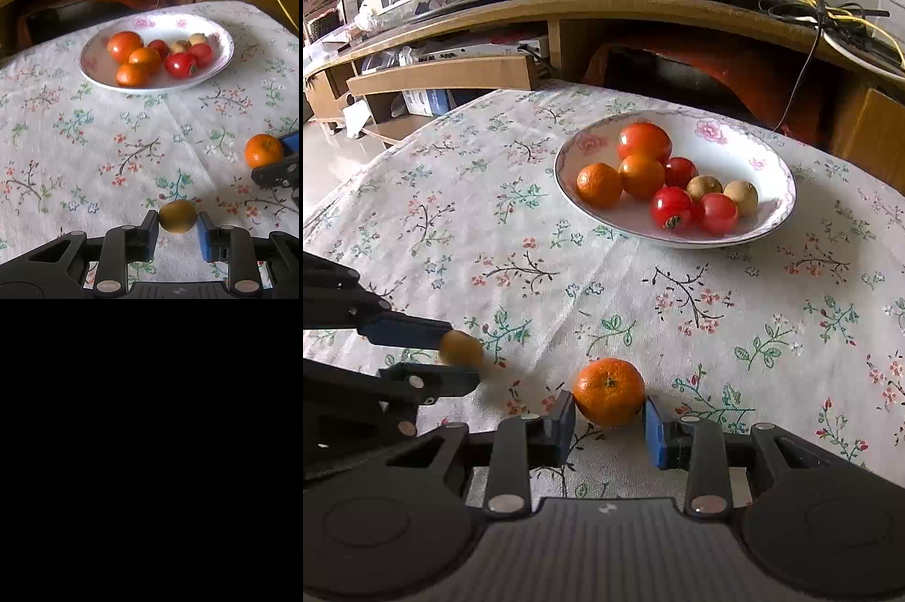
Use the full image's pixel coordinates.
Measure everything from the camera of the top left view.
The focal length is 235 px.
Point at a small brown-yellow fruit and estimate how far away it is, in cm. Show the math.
Location: (177, 216)
Edges: (177, 199), (177, 233)
Apparent size = 233 − 199 = 34 px
Actual size ≈ 2.3 cm
Depth = focal length × actual size ÷ apparent size = 235 × 2.3 ÷ 34 = 15.9 cm
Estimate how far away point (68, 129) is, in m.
0.222
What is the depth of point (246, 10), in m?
0.362
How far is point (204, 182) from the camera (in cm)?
19.1
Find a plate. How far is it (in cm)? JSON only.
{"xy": [98, 61], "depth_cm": 25.8}
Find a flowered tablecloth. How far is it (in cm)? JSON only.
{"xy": [54, 146], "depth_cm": 21.1}
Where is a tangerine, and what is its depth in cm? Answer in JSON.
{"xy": [264, 151], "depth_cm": 17.4}
